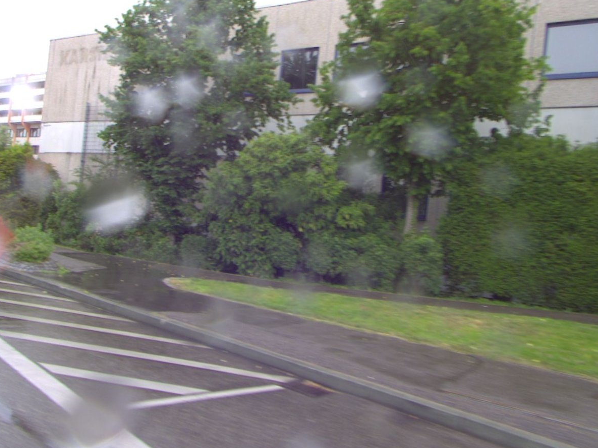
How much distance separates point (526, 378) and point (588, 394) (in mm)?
708

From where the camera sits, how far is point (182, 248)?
686 inches

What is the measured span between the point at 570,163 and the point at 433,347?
23.4ft

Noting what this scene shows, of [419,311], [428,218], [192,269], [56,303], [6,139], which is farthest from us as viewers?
[428,218]

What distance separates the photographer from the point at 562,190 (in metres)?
13.0

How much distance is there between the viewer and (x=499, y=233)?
1340 cm

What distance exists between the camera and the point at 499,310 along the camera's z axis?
37.6 ft

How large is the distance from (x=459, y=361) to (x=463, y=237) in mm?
6755

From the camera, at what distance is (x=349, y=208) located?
1547 centimetres

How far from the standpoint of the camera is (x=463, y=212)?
1410cm

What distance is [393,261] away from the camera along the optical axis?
14511 mm

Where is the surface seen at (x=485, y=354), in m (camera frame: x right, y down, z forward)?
(2.92, 1.99, 8.33)

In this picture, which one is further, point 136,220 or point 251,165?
point 136,220

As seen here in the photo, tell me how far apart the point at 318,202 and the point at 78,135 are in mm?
16824

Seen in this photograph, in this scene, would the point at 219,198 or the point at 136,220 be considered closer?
the point at 219,198

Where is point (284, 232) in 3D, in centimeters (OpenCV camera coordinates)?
(-57, 30, 1883)

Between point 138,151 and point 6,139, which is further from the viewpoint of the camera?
point 138,151

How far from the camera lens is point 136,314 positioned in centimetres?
809

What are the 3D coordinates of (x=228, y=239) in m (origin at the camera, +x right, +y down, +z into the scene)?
(-2.89, 0.61, 20.07)

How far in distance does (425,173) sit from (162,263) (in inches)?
362

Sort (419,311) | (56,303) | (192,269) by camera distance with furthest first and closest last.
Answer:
(192,269), (419,311), (56,303)

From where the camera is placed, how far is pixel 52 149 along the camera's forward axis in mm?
26904

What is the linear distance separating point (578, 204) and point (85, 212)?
59.4 ft
